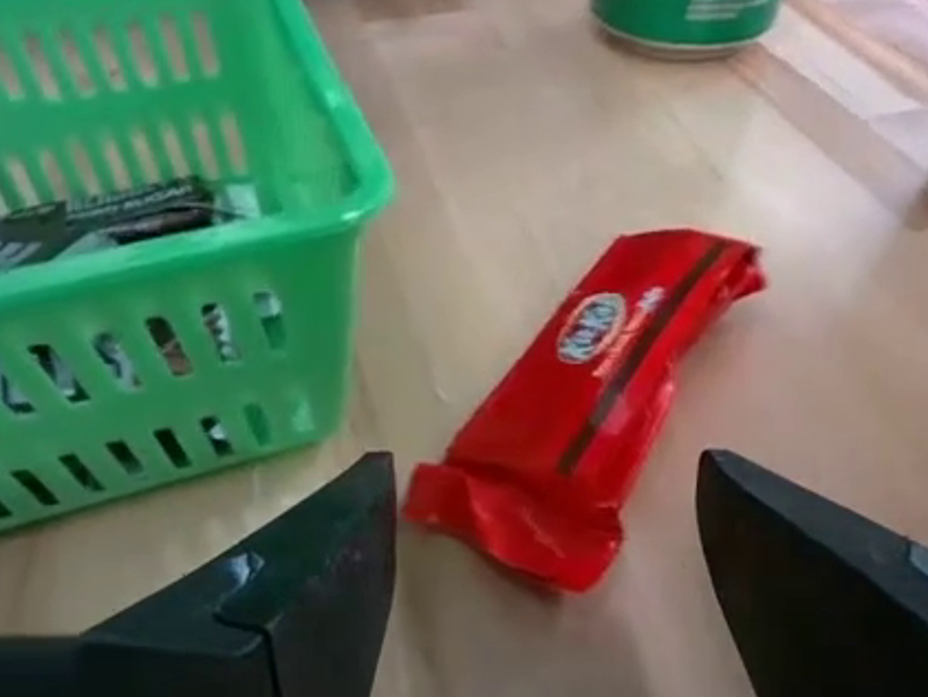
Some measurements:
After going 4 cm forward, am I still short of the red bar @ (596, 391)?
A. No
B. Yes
A
